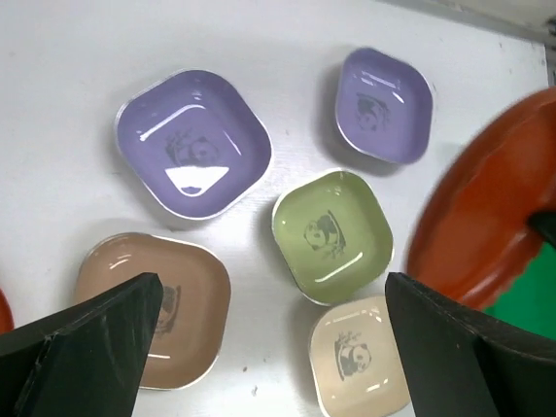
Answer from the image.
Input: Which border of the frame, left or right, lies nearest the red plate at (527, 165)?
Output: right
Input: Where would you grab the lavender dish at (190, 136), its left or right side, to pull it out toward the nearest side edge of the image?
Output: left
